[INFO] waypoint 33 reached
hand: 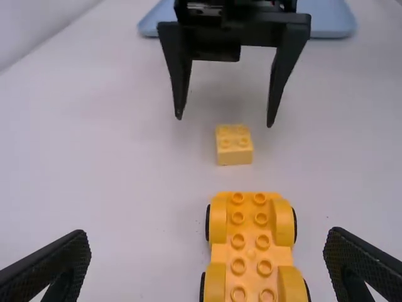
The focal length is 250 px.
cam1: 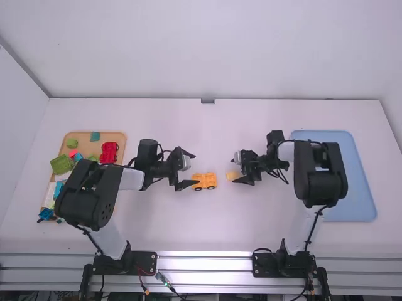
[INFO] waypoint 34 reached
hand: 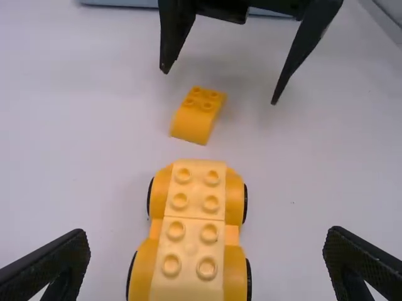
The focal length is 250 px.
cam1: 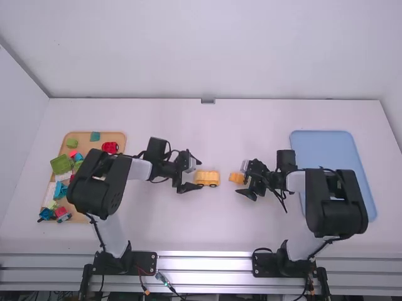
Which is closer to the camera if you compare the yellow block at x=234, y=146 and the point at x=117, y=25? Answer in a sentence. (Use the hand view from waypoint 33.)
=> Between the point at x=117, y=25 and the yellow block at x=234, y=146, the nearer to the camera turns out to be the yellow block at x=234, y=146.
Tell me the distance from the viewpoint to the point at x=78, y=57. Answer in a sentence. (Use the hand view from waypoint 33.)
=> The distance between the lens and the point at x=78, y=57 is 0.417 metres.
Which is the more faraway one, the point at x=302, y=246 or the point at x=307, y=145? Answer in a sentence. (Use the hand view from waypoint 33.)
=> Between the point at x=302, y=246 and the point at x=307, y=145, the greater distance from the camera belongs to the point at x=307, y=145.
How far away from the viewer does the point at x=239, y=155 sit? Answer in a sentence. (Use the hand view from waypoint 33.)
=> Relative to the camera, the point at x=239, y=155 sits at a depth of 0.226 metres.
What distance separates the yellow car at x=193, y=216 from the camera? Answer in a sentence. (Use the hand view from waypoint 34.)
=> From where the picture was taken, the yellow car at x=193, y=216 is about 0.127 metres away.
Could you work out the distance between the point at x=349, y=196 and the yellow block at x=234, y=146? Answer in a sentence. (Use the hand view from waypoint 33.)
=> The point at x=349, y=196 and the yellow block at x=234, y=146 sit about 0.105 metres from each other.
